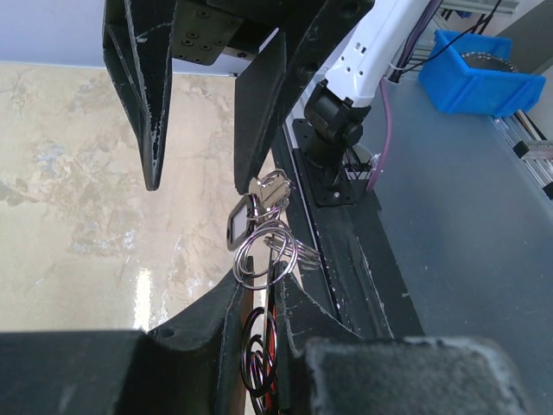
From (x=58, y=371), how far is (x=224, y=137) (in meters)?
0.58

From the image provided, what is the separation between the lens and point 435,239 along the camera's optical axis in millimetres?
549

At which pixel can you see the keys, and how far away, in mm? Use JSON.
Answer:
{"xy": [270, 193], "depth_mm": 149}

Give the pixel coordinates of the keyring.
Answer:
[252, 260]

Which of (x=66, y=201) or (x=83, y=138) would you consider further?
(x=83, y=138)

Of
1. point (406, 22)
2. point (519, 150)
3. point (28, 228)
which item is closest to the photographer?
point (406, 22)

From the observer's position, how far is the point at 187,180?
20.67 inches

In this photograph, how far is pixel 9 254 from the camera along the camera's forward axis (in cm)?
40.8

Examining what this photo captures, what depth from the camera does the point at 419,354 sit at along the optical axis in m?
0.03

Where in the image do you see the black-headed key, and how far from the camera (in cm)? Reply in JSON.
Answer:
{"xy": [238, 226], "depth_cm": 16.2}

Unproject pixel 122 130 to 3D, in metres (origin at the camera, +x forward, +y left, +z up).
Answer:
(0.554, 0.265, 0.131)

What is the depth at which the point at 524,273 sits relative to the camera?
54.4cm

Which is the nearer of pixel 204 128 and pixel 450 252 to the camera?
pixel 450 252

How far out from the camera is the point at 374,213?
1.820 feet

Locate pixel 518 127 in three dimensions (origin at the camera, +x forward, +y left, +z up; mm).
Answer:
(784, -555, 195)

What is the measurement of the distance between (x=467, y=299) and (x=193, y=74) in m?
0.63

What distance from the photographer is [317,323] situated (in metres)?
0.08

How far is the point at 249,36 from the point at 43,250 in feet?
1.28

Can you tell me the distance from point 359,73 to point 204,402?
1.480 feet

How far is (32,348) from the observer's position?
0.03 meters
